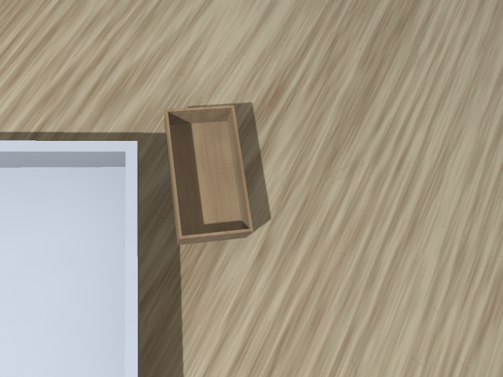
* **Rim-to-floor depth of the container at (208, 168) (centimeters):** 1.9
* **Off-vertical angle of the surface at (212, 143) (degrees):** 90
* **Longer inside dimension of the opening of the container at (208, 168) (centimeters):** 7.1
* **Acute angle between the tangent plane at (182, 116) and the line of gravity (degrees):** 0
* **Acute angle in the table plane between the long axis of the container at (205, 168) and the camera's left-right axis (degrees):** 81
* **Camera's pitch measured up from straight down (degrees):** 20
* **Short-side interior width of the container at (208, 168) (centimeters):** 3.7
